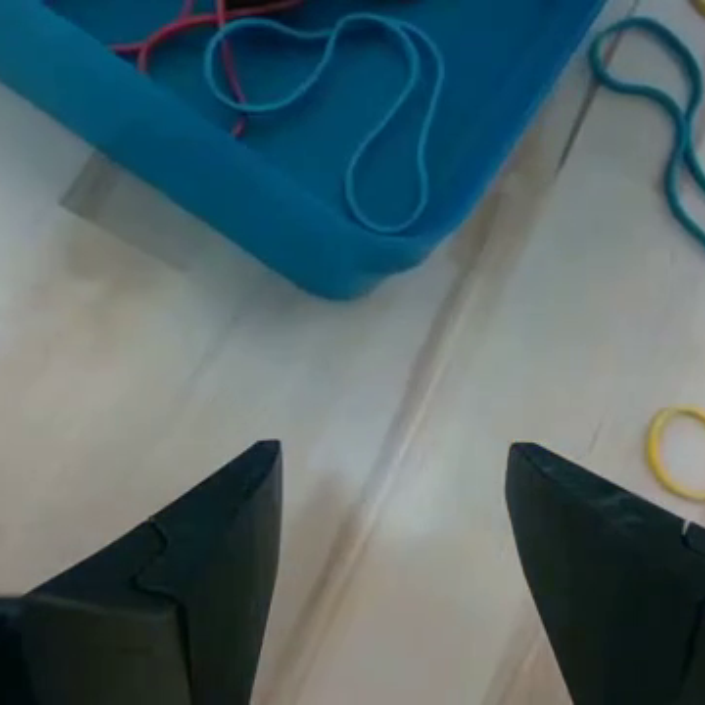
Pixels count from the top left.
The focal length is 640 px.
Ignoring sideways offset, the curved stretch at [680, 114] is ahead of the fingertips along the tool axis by fifteen centimetres.
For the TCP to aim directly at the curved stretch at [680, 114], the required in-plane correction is twelve centimetres right and six centimetres up.
